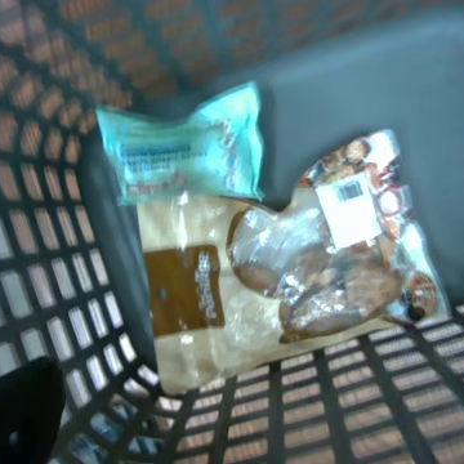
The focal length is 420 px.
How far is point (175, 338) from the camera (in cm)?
33.7
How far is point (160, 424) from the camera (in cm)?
29.4
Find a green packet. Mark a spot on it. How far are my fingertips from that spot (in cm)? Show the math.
Where the fingertips would meet: pixel (275, 381), depth ≈ 9.5 cm
Green packet: pixel (195, 155), depth ≈ 31.5 cm
Forward = object depth - fingertip depth = 31.5 - 9.5 = 22.0 cm
Right of the fingertips ≈ -6.2 cm
Down from the fingertips ≈ -9.3 cm
Distance = √(forward² + right² + down²) = √(22.0² + (-6.2)² + (-9.3)²) = 24.7 cm
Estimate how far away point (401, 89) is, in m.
0.342
